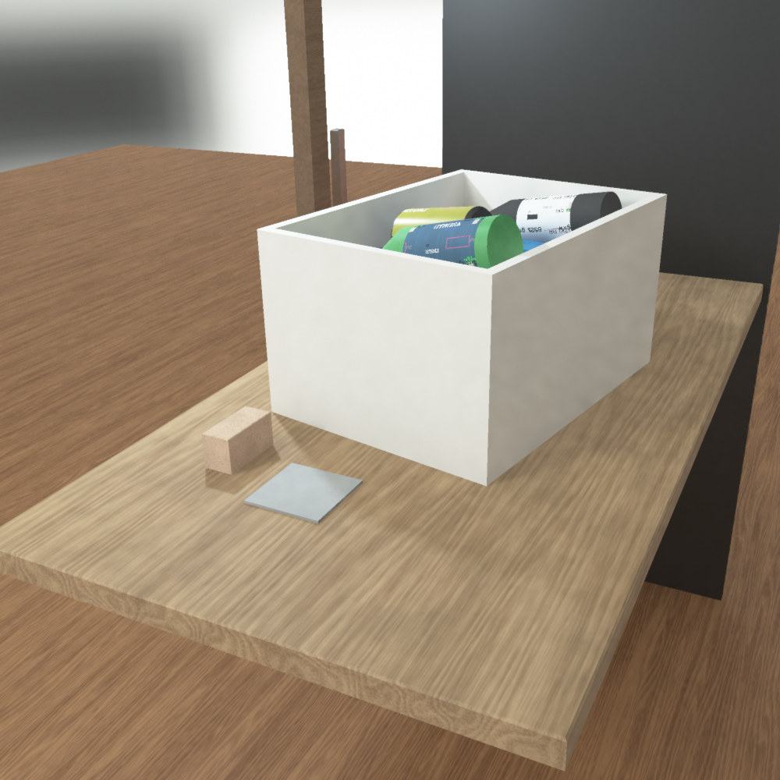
Next: the tile at (303,492) or the point at (577,173), which is closer to the camera?
the tile at (303,492)
Depth estimate for the point at (520,560), please.
80.3 centimeters
For this image, is the box at (237,440) less than 40 centimeters away from the camera?
no
Let me check the distance from the box at (237,440) to the tile at (303,492).
9.6 centimeters
Of the two, the point at (262,371) and the point at (402,436), which one is farther back?
the point at (262,371)
From the camera, how far is the point at (428,337)?
90.2 centimeters
Estimate depth: the point at (413,414).
95.0 centimeters
Compute the depth of the point at (384,353) in camera coordinates.
94.6 centimeters
